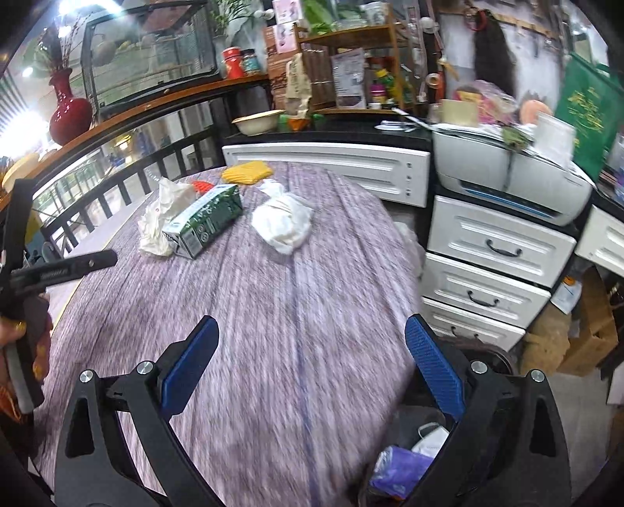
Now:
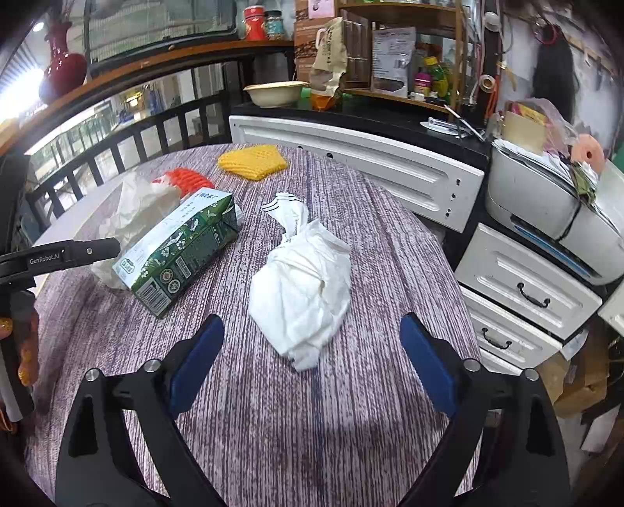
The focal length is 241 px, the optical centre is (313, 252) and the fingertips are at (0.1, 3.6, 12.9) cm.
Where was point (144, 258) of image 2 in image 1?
[187, 219]
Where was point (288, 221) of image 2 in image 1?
[273, 191]
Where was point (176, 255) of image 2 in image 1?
[206, 217]
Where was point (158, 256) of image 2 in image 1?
[196, 216]
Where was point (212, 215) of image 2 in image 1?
[227, 196]
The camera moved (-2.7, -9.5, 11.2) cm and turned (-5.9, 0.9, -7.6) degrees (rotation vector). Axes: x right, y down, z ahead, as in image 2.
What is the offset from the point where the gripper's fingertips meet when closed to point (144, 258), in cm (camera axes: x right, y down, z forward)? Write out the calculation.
Same point in image 1: (187, 219)
Lens distortion: too large to triangulate
Estimated depth ≈ 14.8 cm
Right of the camera ≈ -12.7 cm
Down from the camera ≈ 0.4 cm
Offset = (right, down, depth) - fingertips = (-12.7, 0.4, 14.8) - (0.1, 3.6, 12.9) = (-12.8, -3.2, 1.9) cm
Is that point where the fingertips would close? no
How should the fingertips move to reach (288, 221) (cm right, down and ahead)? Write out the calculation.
Same point in image 1: (273, 191)
Lens distortion: small
With the camera's turn undone = (273, 191) rotated by (5.9, -0.9, 7.6) degrees = (278, 158)
Shift in y = 158 - 221 = -63 px
Pixels from centre = 158 - 252 = -94 px
Depth = (focal length * move down - pixels from centre * move ahead) / shift = (241 * (-9.5) - (-94) * 11.2) / (-63) = (-2289.5 - (-1052.8)) / (-63) = -1236.7 / (-63) = 19.6 cm
Right of the camera = (x - centre x) * depth / focal length = (288 - 313) * 19.6 / 241 = -2.0 cm
Down from the camera = (y - centre y) * depth / focal length = (221 - 252) * 19.6 / 241 = -2.5 cm
Offset = (right, down, depth) - fingertips = (-2.0, -2.5, 19.6) - (0.1, 3.6, 12.9) = (-2.1, -6.1, 6.7) cm
Is that point where the fingertips would close? no
